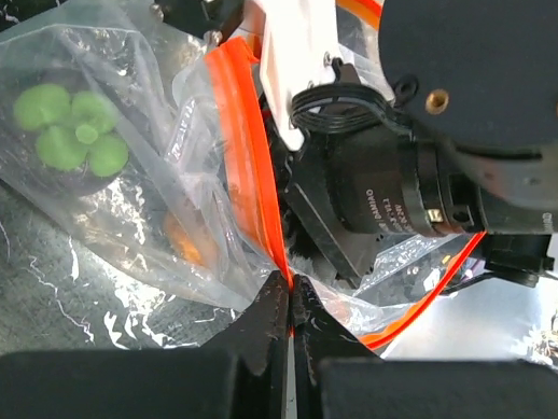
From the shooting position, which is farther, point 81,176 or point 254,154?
point 81,176

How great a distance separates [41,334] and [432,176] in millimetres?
246

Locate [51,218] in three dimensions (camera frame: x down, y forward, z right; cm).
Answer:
(0.5, 25.4, -13.5)

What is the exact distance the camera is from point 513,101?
0.10 m

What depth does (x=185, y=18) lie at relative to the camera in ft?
0.46

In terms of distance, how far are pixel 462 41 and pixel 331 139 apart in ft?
0.25

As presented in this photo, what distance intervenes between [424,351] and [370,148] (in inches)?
18.31

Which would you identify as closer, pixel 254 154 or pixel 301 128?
pixel 254 154

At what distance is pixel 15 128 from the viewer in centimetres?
23.1

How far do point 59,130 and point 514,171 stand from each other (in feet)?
0.75

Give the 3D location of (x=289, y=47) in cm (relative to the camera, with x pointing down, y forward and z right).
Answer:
(-5.5, 14.4, 0.4)

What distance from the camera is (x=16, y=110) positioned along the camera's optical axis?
0.751 ft

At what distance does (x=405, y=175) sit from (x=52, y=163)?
0.20 m

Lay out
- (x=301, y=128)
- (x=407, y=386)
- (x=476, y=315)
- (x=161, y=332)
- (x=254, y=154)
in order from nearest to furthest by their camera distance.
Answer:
1. (x=407, y=386)
2. (x=254, y=154)
3. (x=301, y=128)
4. (x=161, y=332)
5. (x=476, y=315)

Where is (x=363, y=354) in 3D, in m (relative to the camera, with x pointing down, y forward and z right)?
(0.028, 0.079, 0.016)

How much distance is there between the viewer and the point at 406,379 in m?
0.03

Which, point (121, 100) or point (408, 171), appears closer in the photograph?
point (408, 171)

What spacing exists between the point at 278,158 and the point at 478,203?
2.89 inches

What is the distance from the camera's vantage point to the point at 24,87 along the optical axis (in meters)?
0.23

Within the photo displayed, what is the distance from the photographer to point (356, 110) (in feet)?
0.54

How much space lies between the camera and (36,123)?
0.23m

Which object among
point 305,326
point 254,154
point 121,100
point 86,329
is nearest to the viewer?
point 305,326

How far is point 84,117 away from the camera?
0.25 metres
